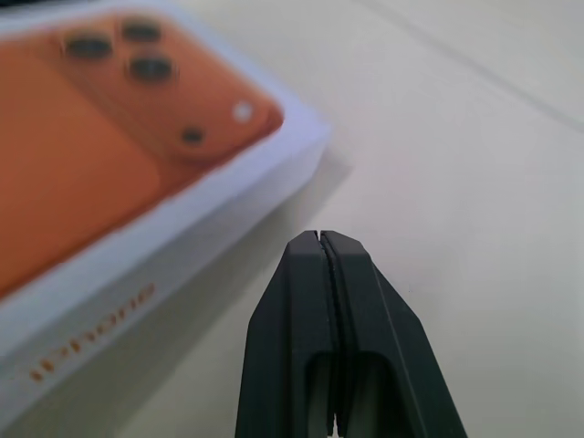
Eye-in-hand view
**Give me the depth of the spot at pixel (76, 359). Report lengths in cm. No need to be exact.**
The depth is 9 centimeters.

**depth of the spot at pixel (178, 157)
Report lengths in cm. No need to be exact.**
Roughly 10 centimeters from the viewpoint.

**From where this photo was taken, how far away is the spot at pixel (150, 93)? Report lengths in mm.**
I'd say 115 millimeters.

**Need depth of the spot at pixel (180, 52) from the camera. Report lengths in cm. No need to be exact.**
13 centimeters, roughly.

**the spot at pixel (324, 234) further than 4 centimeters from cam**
Yes

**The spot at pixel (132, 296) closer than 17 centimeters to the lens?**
Yes

